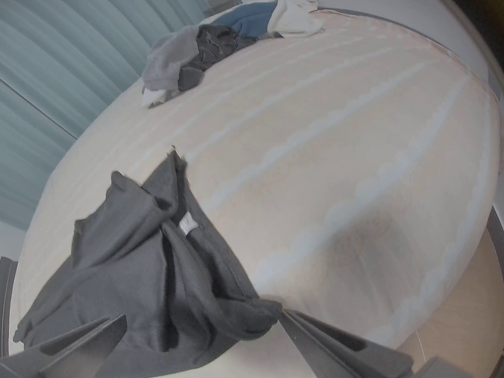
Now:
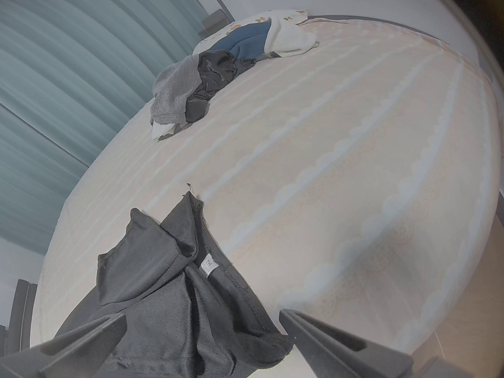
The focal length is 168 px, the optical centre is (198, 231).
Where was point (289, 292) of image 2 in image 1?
[273, 254]
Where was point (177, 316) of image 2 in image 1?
[149, 279]
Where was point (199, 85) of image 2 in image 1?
[196, 55]
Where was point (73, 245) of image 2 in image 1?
[54, 216]
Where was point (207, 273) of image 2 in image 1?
[185, 232]
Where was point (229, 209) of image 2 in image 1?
[213, 168]
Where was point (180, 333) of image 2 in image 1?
[150, 297]
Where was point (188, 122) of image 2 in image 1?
[180, 90]
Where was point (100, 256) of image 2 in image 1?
[76, 222]
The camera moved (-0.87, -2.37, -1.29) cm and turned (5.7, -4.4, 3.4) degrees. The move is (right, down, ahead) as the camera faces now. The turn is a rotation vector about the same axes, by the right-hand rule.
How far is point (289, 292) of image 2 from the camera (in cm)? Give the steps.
Same point in image 1: (273, 254)
Lens distortion: too large to triangulate
Estimated depth ~ 11.4 cm
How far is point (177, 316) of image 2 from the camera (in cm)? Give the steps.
Same point in image 1: (149, 279)
Lens distortion: too large to triangulate
Estimated depth ~ 14.8 cm
